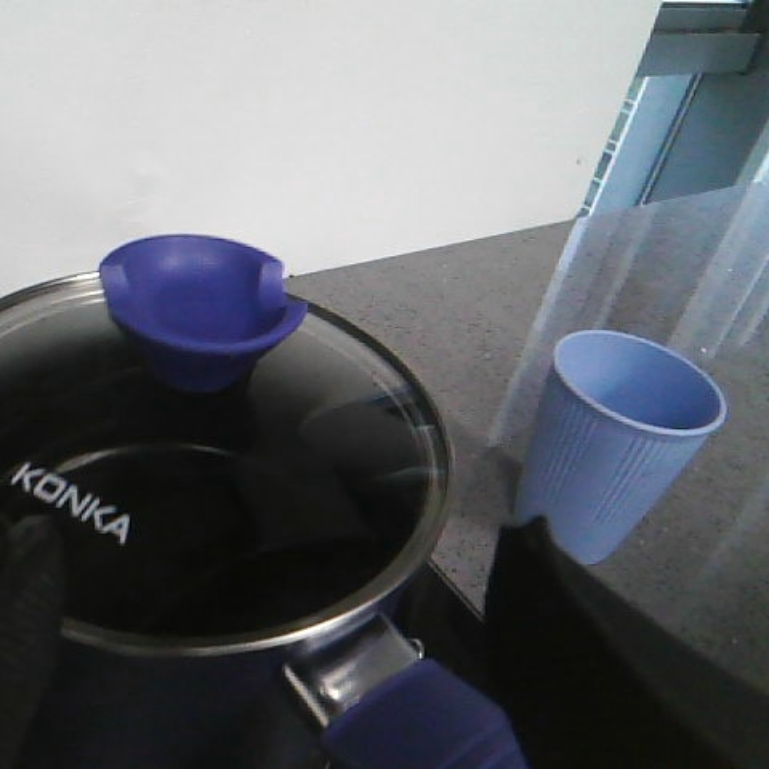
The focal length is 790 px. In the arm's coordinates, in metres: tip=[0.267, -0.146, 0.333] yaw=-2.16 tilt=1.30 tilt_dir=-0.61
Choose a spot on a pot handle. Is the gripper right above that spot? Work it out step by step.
Pot handle: pixel (410, 731)
Spot straight below the gripper: below the image
Gap right in the image ≈ 0.040 m
Gap up in the image ≈ 0.022 m
Image right, in the arm's axes = (cos(yaw), sin(yaw)) = (cos(-2.16), sin(-2.16)) = (-0.556, -0.831)
Image up, in the arm's axes = (-sin(yaw), cos(yaw)) = (0.831, -0.556)
Move = gap right * image right + gap up * image up = 0.040 * (-0.556, -0.831) + 0.022 * (0.831, -0.556) = (-0.004, -0.045) m
New position = tip + move = (0.267, -0.146) + (-0.004, -0.045) = (0.263, -0.191) m
Distance to move = sqrt((-0.004)^2 + (-0.045)^2) = 0.045 m
Lined up (within 0.02 m)? 0.045 >= 0.02, so no
